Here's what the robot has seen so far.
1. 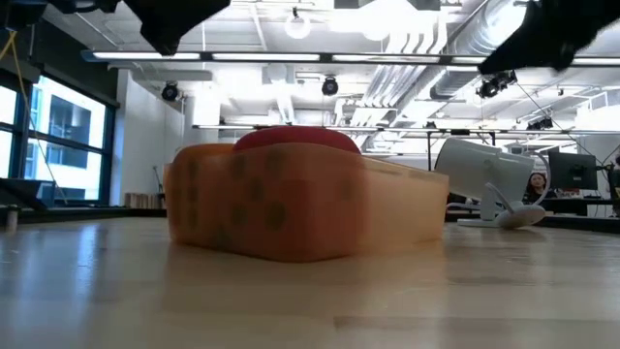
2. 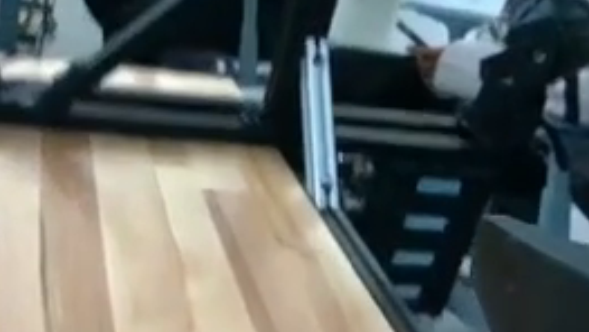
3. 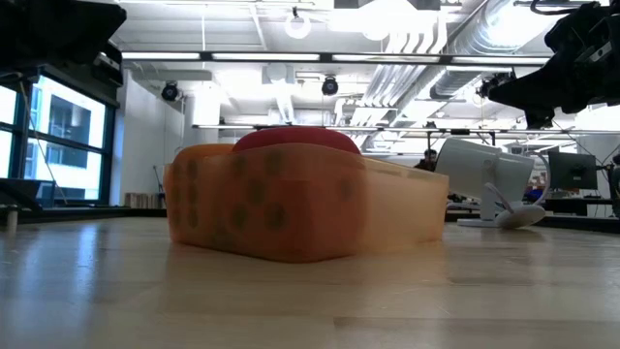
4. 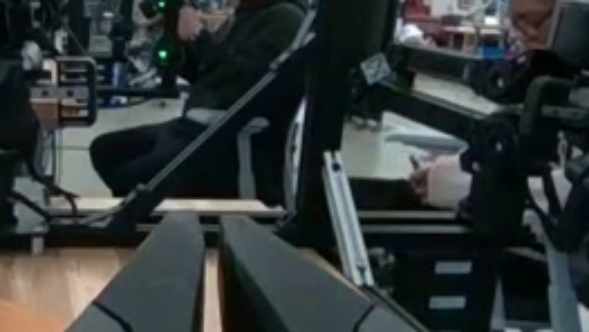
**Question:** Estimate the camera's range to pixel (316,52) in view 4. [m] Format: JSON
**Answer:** {"value_m": 0.771}

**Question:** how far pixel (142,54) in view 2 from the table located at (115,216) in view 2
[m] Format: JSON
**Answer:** {"value_m": 0.186}

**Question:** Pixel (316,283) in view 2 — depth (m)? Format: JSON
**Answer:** {"value_m": 0.559}

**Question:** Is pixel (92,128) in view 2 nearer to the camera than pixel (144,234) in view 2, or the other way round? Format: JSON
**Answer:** {"value": "pixel (144,234) in view 2"}

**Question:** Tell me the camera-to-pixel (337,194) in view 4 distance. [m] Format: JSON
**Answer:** {"value_m": 0.774}

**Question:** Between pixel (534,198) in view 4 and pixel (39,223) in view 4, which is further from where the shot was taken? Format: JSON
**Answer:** {"value": "pixel (534,198) in view 4"}

